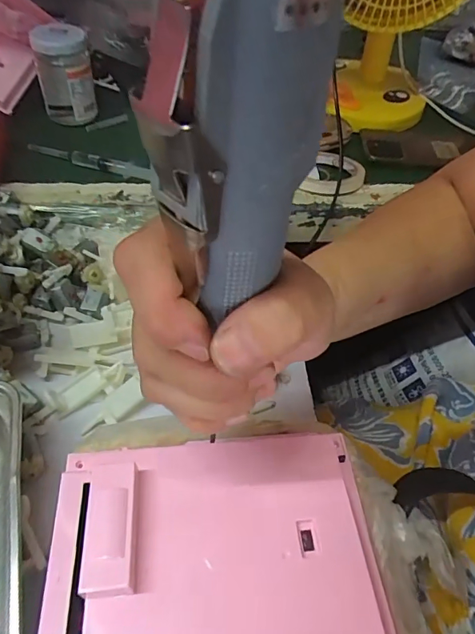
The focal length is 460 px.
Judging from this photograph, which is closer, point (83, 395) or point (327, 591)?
point (327, 591)

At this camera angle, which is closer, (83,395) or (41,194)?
(83,395)

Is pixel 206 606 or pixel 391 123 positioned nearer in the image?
pixel 206 606

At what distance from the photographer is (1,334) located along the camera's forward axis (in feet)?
1.11

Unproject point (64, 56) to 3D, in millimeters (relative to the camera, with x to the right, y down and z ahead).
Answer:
(-194, -292, 513)

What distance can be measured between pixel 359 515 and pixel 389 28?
551 millimetres

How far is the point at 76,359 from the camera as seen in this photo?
0.34 meters

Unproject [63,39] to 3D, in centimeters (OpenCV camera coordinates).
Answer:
(-19.4, -31.0, 51.0)

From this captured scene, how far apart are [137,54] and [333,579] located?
727 mm

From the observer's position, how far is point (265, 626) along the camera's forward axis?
0.655 feet

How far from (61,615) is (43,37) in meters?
0.54

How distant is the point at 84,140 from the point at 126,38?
0.22m

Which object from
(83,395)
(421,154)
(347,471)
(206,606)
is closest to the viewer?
(206,606)

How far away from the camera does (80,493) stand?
9.32 inches

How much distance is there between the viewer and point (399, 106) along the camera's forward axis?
61.6cm

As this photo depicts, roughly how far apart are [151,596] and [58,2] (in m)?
1.01

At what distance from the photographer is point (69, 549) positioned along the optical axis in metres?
0.22

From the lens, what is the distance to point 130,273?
146mm

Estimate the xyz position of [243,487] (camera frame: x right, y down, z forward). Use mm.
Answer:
(3, 89, 240)

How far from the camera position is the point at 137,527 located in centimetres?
22.8

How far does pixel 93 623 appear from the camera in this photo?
20.0cm

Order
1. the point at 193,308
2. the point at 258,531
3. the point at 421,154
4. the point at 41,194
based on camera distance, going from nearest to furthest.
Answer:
the point at 193,308 < the point at 258,531 < the point at 41,194 < the point at 421,154

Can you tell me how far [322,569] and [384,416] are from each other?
0.792 feet
